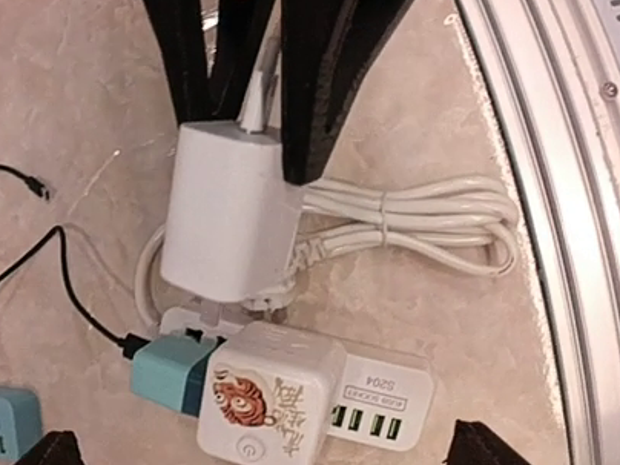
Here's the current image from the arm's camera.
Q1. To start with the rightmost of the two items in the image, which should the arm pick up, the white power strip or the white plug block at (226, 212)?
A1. the white power strip

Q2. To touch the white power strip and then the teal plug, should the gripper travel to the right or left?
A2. left

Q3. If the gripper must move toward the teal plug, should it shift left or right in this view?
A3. left

